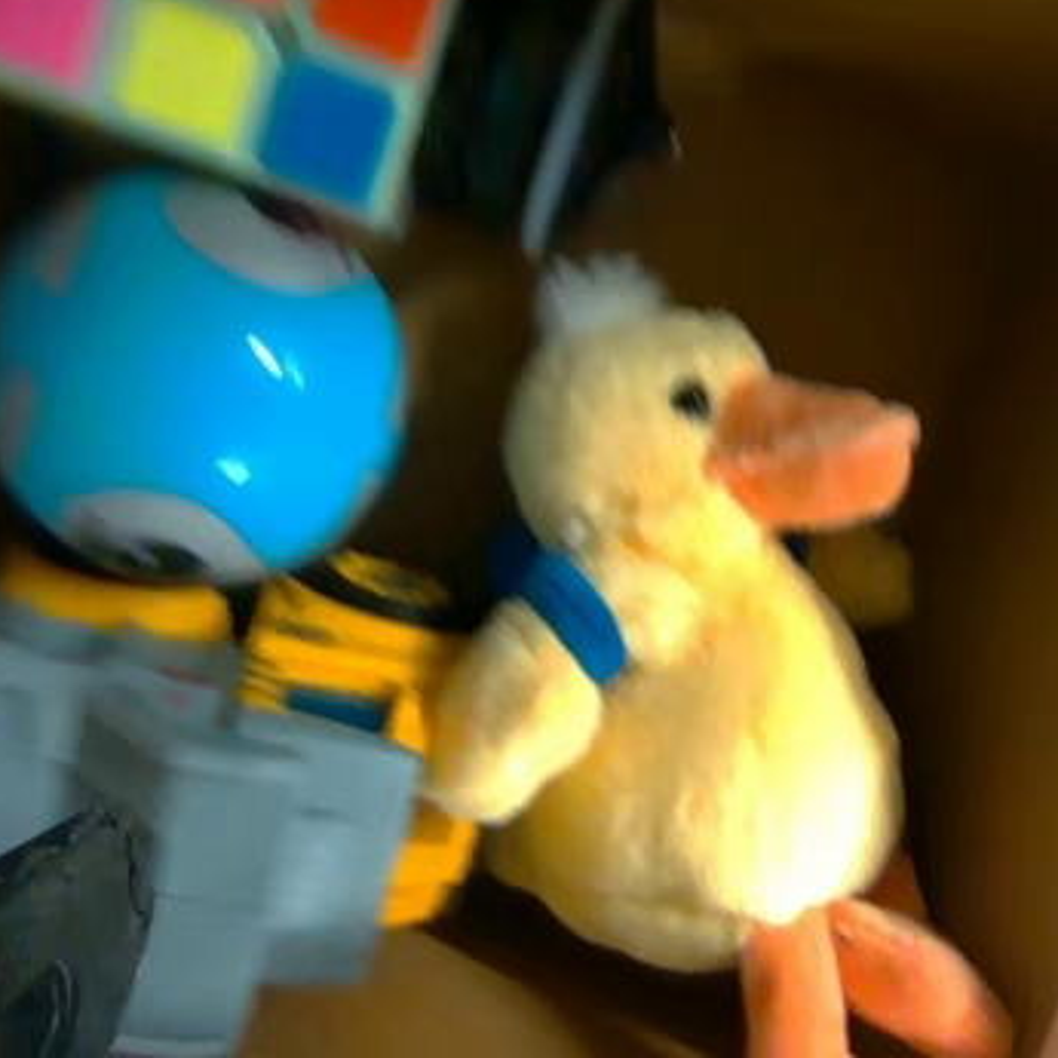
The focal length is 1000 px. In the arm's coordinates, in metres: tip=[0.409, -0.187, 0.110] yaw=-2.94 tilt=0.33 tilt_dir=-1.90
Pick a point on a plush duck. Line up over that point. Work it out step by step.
Plush duck: at (663, 731)
Spot straight below the gripper: (552, 661)
Error right in the image: about 0.018 m
Error up in the image: about -0.013 m
Image right, in the arm's axes = (cos(yaw), sin(yaw)) = (cos(-2.94), sin(-2.94)) = (-0.980, -0.200)
Image up, in the arm's axes = (-sin(yaw), cos(yaw)) = (0.200, -0.980)
Move = error right * image right + error up * image up = 0.018 * (-0.980, -0.200) + (-0.013) * (0.200, -0.980) = (-0.020, 0.009) m
Target = tip + move = (0.409, -0.187) + (-0.020, 0.009) = (0.389, -0.178) m
Distance to move = sqrt((-0.020)^2 + 0.009^2) = 0.022 m
Lined up already (within 0.02 m)? 0.022 >= 0.02, so no
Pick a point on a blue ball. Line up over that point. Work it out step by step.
Blue ball: at (185, 384)
Spot straight below the gripper: (552, 661)
Error right in the image: about -0.049 m
Error up in the image: about 0.042 m
Image right, in the arm's axes = (cos(yaw), sin(yaw)) = (cos(-2.94), sin(-2.94)) = (-0.980, -0.200)
Image up, in the arm's axes = (-sin(yaw), cos(yaw)) = (0.200, -0.980)
Move = error right * image right + error up * image up = -0.049 * (-0.980, -0.200) + 0.042 * (0.200, -0.980) = (0.056, -0.031) m
Target = tip + move = (0.409, -0.187) + (0.056, -0.031) = (0.465, -0.218) m
Distance to move = sqrt(0.056^2 + (-0.031)^2) = 0.064 m
Lined up already (within 0.02 m)? 0.064 >= 0.02, so no
